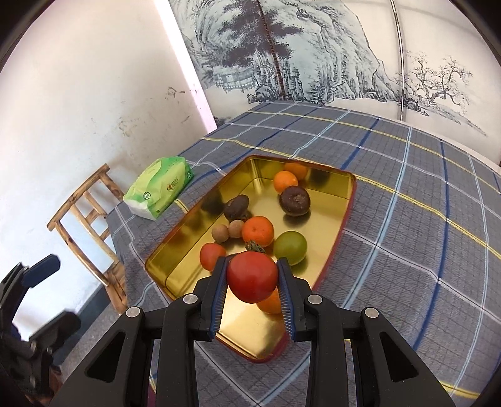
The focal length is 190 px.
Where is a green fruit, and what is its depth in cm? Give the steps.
Location: (290, 247)
Edges: (275, 238), (305, 254)
Apparent size = √((305 − 275)² + (254 − 238)²) = 34 px
Physical size ≈ 3.7 cm
Depth = focal length × physical size ÷ apparent size = 190 × 3.7 ÷ 34 = 20.7 cm
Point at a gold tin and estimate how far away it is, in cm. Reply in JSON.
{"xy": [175, 247], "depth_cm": 23.5}
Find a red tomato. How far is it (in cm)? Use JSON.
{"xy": [252, 275], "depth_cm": 10.2}
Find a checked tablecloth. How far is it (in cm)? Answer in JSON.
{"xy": [407, 219], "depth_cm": 20.4}
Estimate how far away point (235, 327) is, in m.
0.178
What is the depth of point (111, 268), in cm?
69.0
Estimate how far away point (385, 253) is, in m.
0.186
